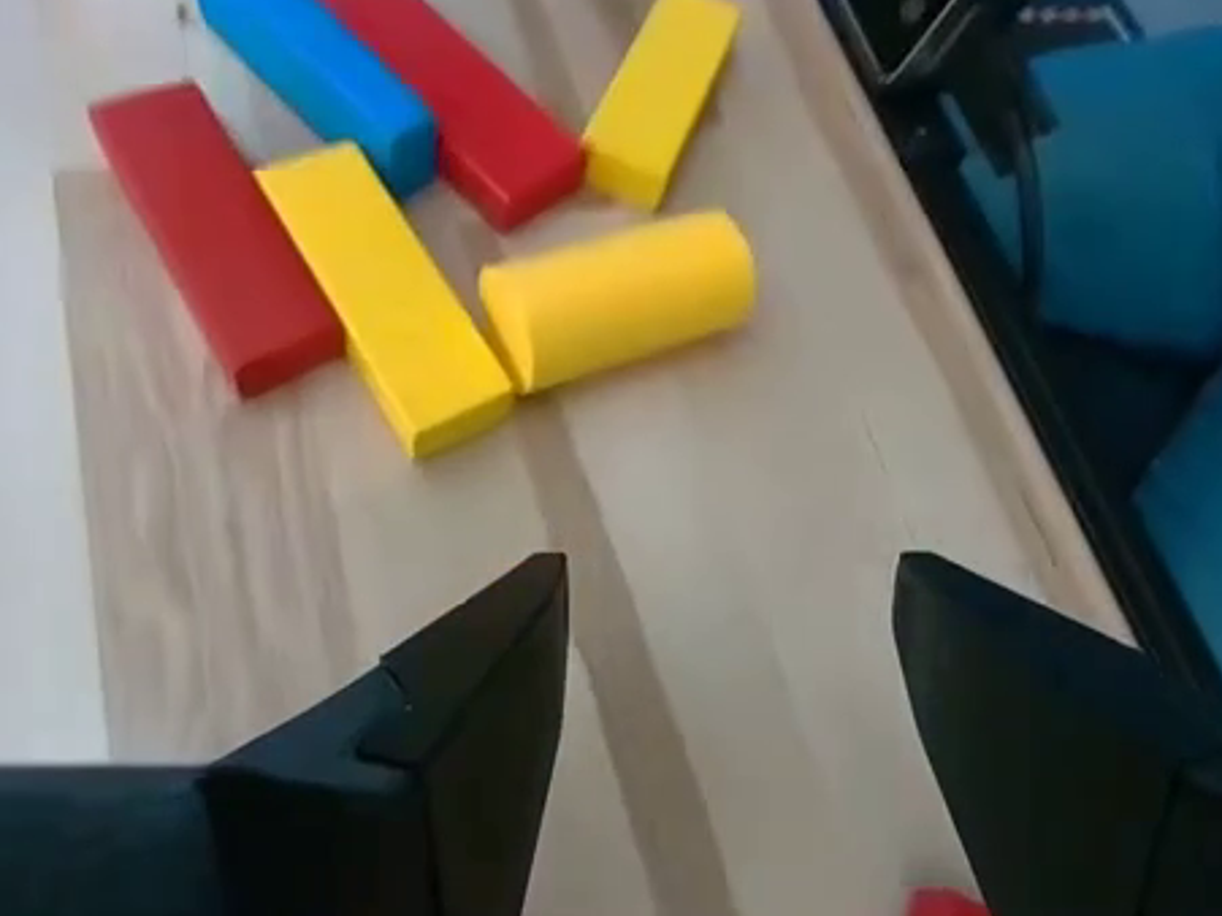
[request] Scanning the photo from the right edge inward, does the yellow cylinder at (594, 304) show up earlier than the red block at (239, 275)?
Options: no | yes
[reply] yes
[request] If I flick the yellow block at (418, 350) sideways toward whichever left-or-right border of the image is farthest, does it go left or right?
Options: right | left
[reply] right
[request] Sweeping upward from the bottom border of the picture, would the yellow cylinder at (594, 304) be reached after the blue block at (269, 20)?
Options: no | yes
[reply] no
[request] Which side edge of the image is the blue block at (269, 20) not nearer to than the yellow cylinder at (594, 304), left or right?
Options: right | left
[reply] right
[request] If this photo were flipped left to right, which half would the red block at (239, 275) appear in, left or right?
Options: right | left
[reply] right
[request] A scanner reads this picture one horizontal line at a time, beginning with the top line. Which of the yellow block at (418, 350) or the blue block at (269, 20) does it reach first?
Options: the yellow block | the blue block
[reply] the blue block
